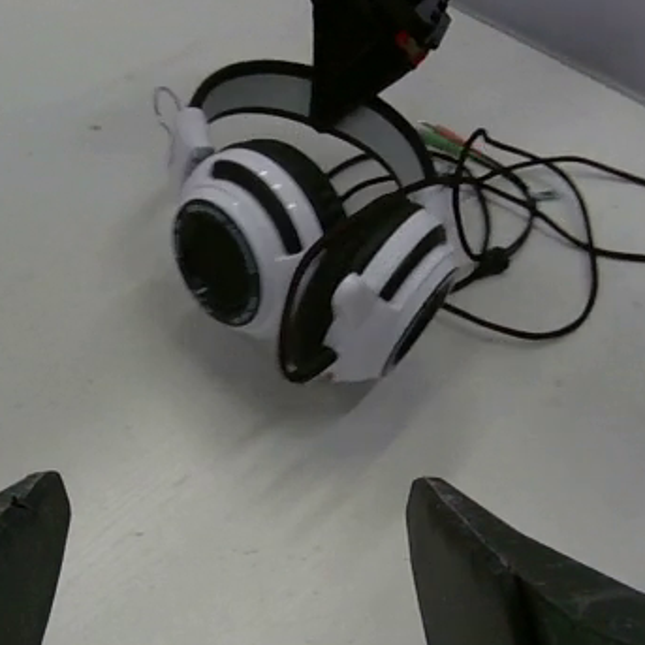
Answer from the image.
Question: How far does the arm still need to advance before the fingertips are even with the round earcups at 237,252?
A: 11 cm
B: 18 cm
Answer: B

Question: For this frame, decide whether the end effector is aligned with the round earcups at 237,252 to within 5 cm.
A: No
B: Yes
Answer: A

